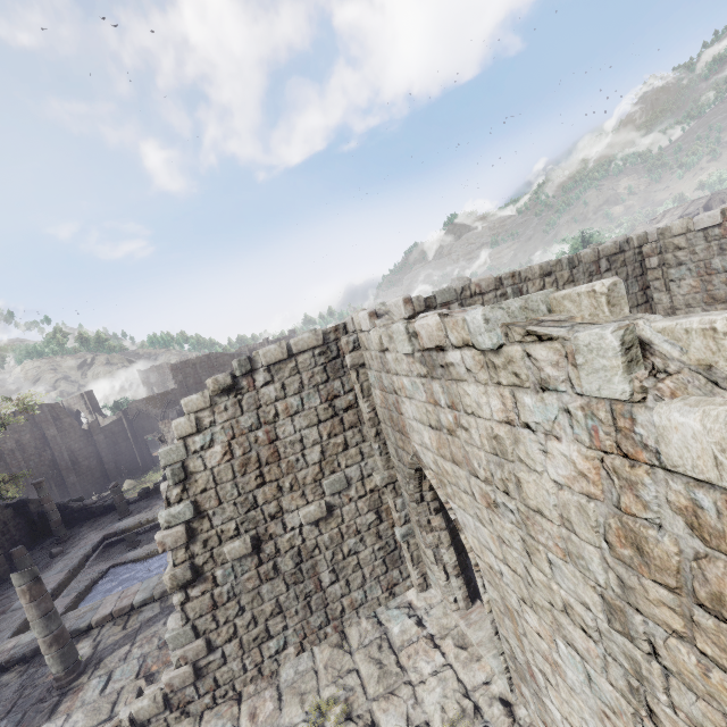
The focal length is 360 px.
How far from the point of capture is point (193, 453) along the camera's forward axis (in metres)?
7.72

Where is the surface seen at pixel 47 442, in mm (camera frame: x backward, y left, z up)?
(-41469, 36091, -9006)

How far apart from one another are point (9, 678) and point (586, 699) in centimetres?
1579

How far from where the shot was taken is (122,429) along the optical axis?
1996 inches

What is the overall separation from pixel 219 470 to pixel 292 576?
3.01m

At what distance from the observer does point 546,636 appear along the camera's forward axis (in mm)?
4309

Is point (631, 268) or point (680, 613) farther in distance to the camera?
point (631, 268)

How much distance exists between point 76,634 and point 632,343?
1696 centimetres

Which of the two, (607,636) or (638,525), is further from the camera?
(607,636)

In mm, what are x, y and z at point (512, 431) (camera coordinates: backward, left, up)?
(-3531, -1451, -657)

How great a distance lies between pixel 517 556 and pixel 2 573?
87.4 feet

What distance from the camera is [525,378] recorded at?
315 centimetres

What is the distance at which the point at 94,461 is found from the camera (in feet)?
151

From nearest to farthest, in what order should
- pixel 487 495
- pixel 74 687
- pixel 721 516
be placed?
pixel 721 516
pixel 487 495
pixel 74 687

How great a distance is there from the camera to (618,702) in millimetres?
3391

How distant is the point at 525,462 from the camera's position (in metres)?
3.48

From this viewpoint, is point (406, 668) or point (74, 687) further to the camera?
point (74, 687)

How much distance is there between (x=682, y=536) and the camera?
2182 mm

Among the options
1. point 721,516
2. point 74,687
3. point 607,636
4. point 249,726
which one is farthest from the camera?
point 74,687

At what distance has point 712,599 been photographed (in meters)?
2.10

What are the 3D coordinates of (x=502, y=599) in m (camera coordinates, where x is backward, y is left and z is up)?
(-5.30, -2.03, -3.43)

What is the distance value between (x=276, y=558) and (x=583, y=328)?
8201 mm

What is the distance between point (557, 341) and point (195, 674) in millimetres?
9857
